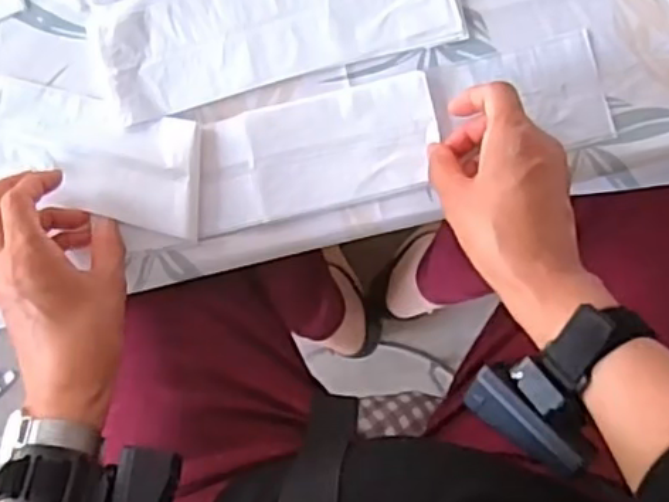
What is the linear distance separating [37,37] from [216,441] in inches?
12.24

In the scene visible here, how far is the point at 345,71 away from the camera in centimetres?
56.3

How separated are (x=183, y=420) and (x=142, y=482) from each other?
0.09 metres

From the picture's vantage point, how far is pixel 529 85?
564mm

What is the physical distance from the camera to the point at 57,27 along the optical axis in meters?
0.56

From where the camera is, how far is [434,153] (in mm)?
532

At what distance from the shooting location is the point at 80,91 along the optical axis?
561 mm

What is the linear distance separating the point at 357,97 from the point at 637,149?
195mm

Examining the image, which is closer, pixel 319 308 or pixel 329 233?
pixel 329 233

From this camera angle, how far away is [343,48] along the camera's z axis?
56.2cm

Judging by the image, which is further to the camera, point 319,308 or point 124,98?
point 319,308

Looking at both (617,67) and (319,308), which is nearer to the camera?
(617,67)

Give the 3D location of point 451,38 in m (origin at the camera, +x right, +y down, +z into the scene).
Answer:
(0.082, -0.150, 0.565)

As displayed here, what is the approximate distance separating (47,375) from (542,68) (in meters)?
0.38

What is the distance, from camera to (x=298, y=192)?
55.6cm

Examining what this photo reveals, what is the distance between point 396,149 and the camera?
1.839 ft

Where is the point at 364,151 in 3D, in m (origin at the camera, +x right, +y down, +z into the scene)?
(0.021, -0.070, 0.562)

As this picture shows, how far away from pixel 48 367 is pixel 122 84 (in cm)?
20.2

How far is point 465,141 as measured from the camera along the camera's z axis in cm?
54.6

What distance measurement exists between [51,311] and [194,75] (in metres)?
0.19

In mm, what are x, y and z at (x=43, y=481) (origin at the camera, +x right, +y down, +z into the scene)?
(-155, 122, 439)
